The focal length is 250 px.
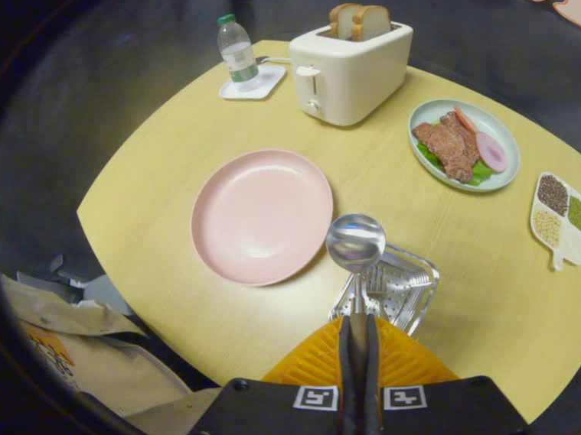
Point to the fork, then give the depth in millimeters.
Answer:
(374, 284), 278 millimeters

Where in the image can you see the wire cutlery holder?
[403, 291]

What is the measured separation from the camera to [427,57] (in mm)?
432

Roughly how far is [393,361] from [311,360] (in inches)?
1.41

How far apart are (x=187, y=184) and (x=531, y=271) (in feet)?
1.904

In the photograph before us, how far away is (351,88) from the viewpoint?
0.299m

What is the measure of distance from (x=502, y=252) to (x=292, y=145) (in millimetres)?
377

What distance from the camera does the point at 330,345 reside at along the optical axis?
0.106 m

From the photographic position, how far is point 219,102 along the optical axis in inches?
19.87

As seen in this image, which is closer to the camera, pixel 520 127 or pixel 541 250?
pixel 541 250

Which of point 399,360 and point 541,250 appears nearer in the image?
point 399,360

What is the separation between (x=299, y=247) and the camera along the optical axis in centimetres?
32.1

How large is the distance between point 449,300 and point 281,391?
281 millimetres

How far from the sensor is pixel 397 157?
347mm

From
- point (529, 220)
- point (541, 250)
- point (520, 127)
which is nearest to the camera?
point (541, 250)

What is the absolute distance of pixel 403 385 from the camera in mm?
66

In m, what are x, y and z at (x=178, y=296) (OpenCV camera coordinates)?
(-0.187, 0.136, 0.354)

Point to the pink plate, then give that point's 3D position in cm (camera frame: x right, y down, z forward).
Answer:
(262, 215), at (-4.1, -0.3, 35.7)

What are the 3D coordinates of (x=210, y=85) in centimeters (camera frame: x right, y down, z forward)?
(-23.9, -38.7, 55.2)

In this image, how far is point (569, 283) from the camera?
0.185 m

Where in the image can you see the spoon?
(356, 244)
